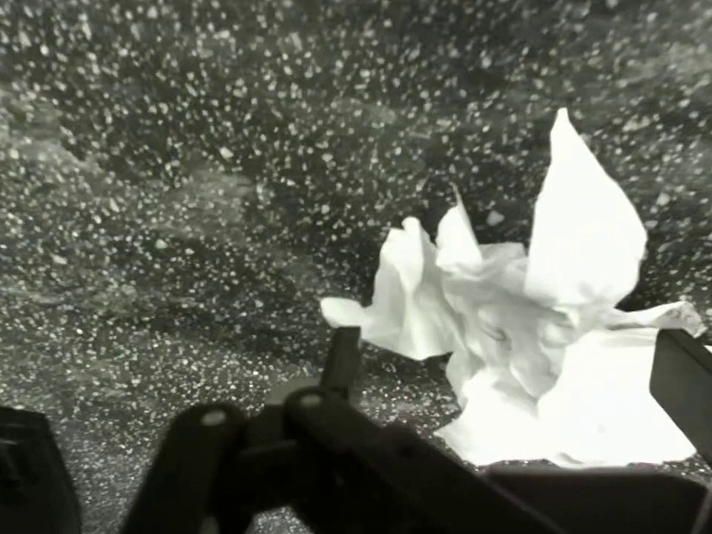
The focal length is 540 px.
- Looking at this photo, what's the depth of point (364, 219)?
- About 19.3 centimeters
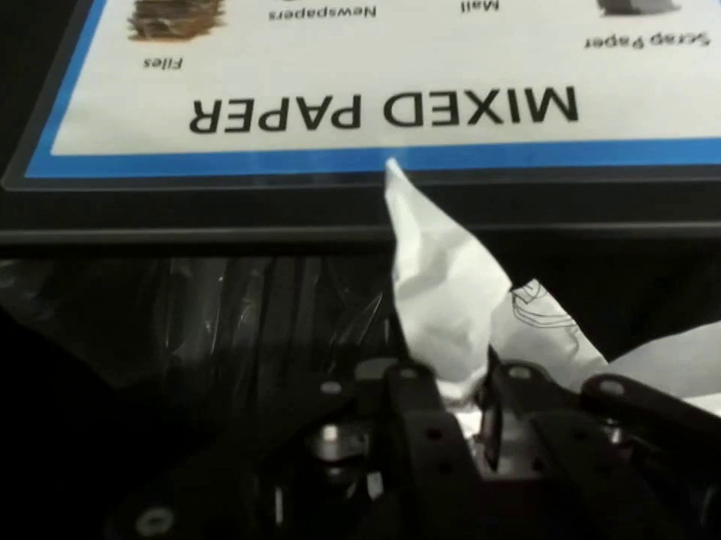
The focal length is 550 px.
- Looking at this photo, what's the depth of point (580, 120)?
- About 20.7 centimeters
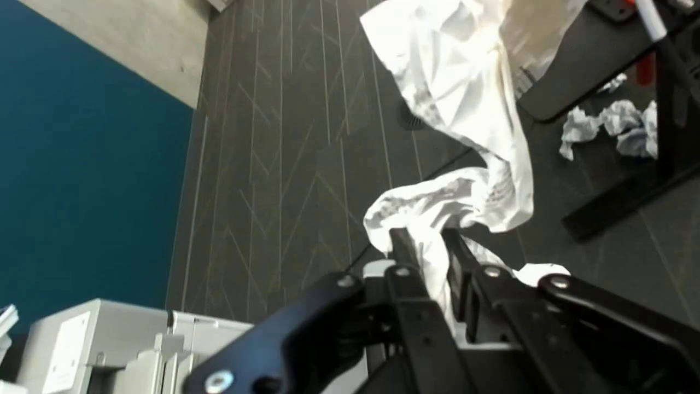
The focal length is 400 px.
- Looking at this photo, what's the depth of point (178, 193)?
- About 239.4 centimeters
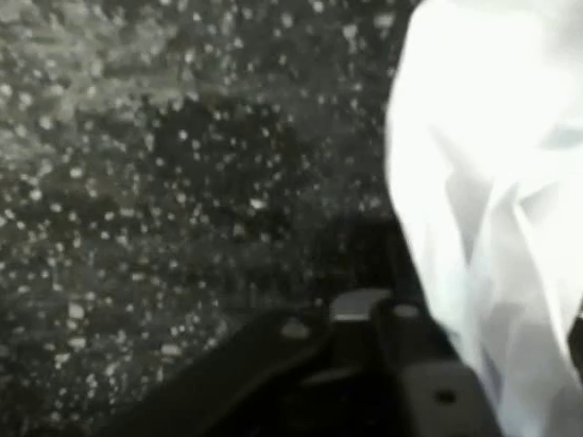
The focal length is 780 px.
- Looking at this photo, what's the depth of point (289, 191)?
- About 16.6 centimeters
